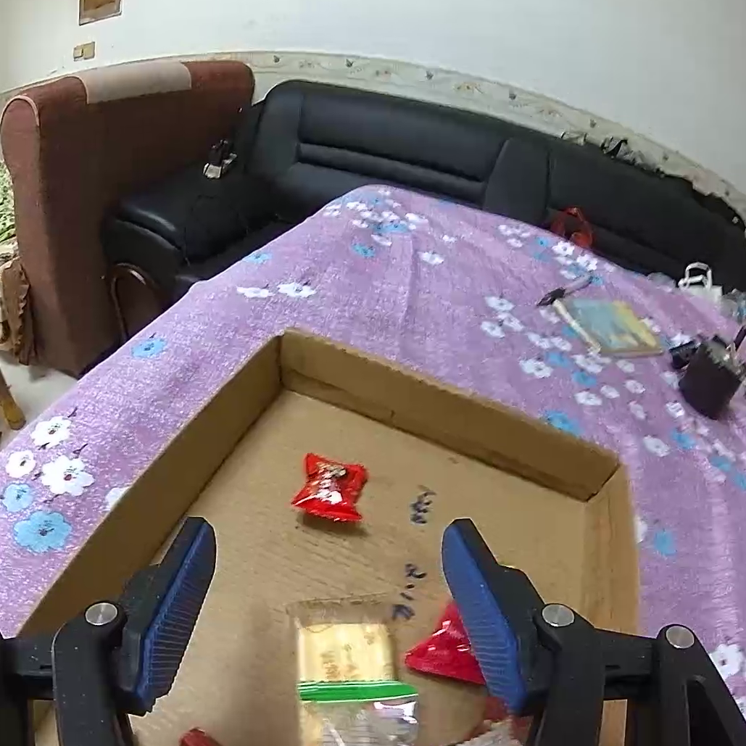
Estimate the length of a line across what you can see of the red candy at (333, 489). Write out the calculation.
Physical size ≈ 2.7 cm
Opposite edges: (304, 483), (360, 496)
Apparent size = √((360 − 304)² + (496 − 483)²) = 57 px
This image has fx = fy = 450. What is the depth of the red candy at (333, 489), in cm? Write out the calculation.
Distance from the camera = focal length × physical size / apparent size = 450 × 2.7 / 57 = 21.3 cm
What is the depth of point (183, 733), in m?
0.123
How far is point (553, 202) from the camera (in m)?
1.120
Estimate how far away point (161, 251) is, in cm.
105.9
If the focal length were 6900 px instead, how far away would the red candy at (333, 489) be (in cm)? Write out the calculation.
Distance from the camera = focal length × physical size / apparent size = 6900 × 2.7 / 57 = 326.8 cm
